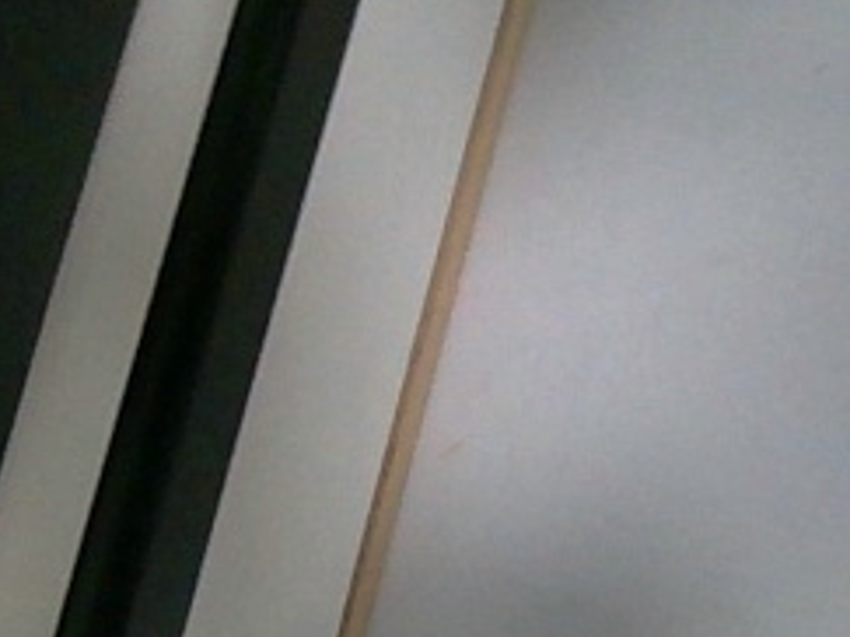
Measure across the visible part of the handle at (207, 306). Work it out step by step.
True span ≈ 1.4 cm
Endpoints: (156, 292), (268, 323)
Span in the image = √((268 − 156)² + (323 − 292)²) = 116 px
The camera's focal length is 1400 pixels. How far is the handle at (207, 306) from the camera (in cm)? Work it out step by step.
Depth = focal length × true span ÷ span in the image = 1400 × 1.4 ÷ 116 = 16.9 cm
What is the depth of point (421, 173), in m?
0.273
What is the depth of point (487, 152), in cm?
30.0
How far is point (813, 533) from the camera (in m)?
0.273
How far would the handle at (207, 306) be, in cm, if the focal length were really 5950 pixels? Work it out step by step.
Depth = focal length × true span ÷ span in the image = 5950 × 1.4 ÷ 116 = 71.8 cm
